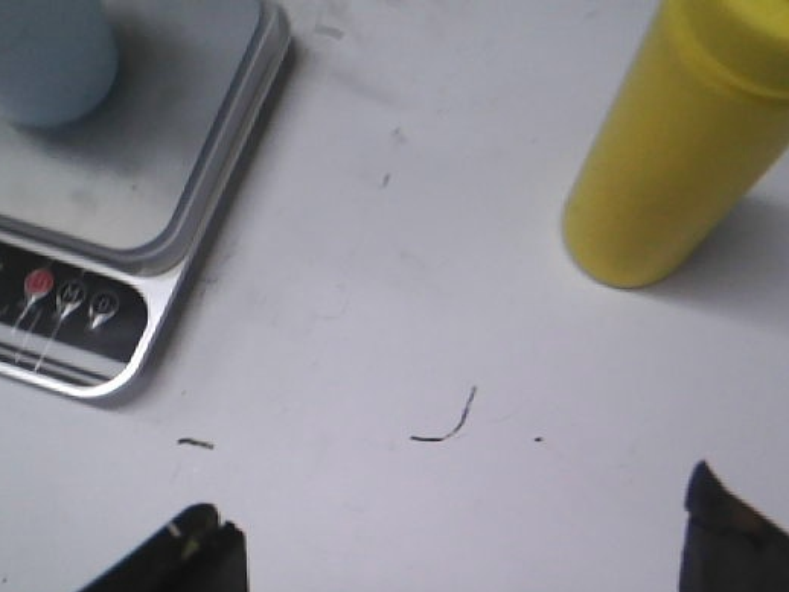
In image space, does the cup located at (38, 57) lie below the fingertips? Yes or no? no
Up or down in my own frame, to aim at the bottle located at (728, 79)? up
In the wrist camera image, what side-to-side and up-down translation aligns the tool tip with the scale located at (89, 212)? 149 millimeters to the left, 15 millimeters up
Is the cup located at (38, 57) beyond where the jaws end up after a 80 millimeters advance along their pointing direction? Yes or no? yes
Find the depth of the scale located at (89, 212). 307 millimeters
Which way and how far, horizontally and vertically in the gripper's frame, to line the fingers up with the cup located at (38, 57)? 150 millimeters to the left, 73 millimeters up
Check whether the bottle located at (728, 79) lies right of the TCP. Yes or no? yes
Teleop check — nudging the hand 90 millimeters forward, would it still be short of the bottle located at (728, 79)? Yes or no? yes
